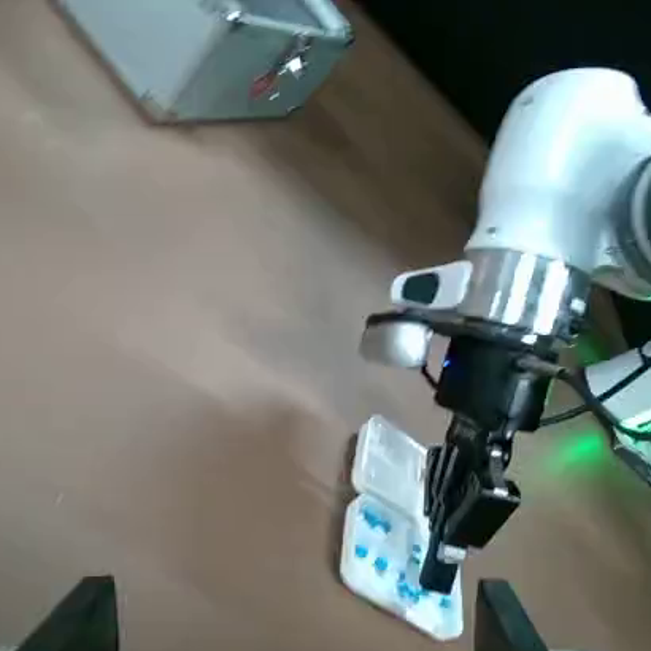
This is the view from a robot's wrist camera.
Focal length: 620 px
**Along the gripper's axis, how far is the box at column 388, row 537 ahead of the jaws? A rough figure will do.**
Something like 280 mm.

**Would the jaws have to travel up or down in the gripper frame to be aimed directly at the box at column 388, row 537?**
Move down.

